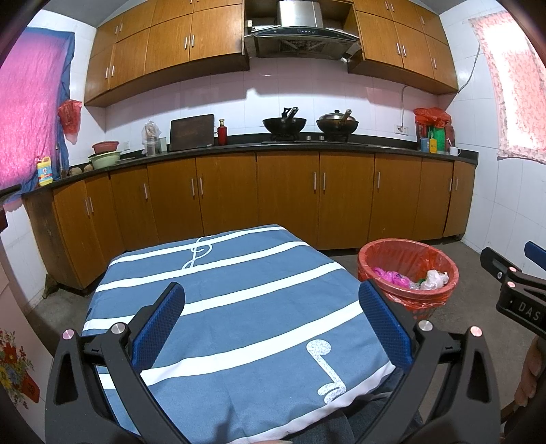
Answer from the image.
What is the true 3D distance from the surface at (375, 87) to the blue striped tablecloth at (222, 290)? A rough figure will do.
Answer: 207 cm
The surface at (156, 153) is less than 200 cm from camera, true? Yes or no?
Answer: yes
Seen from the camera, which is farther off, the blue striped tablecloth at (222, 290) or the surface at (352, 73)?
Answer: the surface at (352, 73)
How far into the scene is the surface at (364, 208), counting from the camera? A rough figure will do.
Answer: 132 cm
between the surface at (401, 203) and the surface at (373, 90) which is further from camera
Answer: the surface at (373, 90)
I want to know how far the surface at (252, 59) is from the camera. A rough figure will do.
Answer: 146 cm
